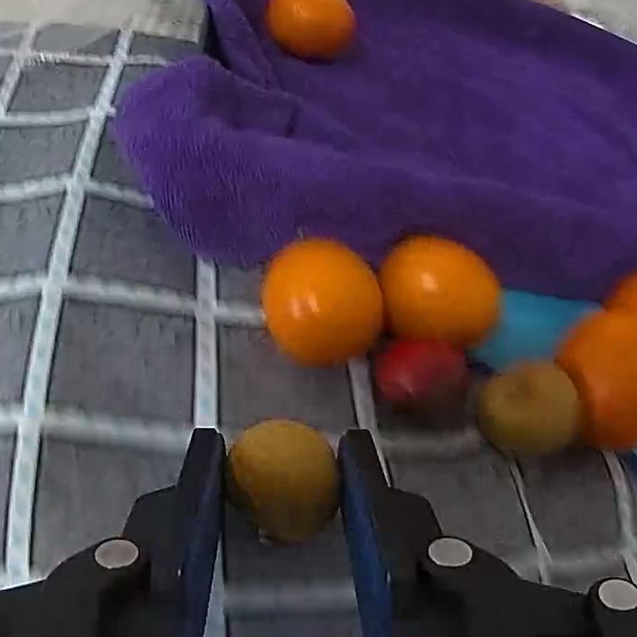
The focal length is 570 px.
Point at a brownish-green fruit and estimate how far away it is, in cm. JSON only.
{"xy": [280, 462], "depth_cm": 10.9}
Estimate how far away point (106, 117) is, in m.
0.188
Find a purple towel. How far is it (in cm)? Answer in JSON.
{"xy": [480, 119], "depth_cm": 23.7}
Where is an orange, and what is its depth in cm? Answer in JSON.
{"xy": [322, 297], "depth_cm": 13.6}
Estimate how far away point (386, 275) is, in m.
0.152
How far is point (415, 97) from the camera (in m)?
0.235
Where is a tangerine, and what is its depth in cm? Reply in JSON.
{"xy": [312, 18], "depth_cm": 22.0}
